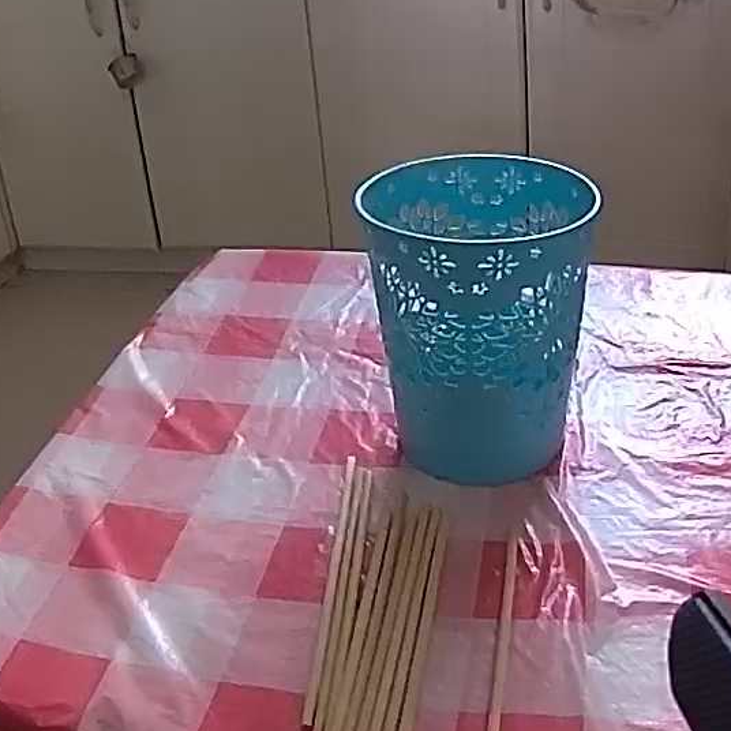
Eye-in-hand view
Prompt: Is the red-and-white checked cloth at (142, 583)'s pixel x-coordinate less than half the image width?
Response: yes

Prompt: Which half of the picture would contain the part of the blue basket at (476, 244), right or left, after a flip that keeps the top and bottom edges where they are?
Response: left

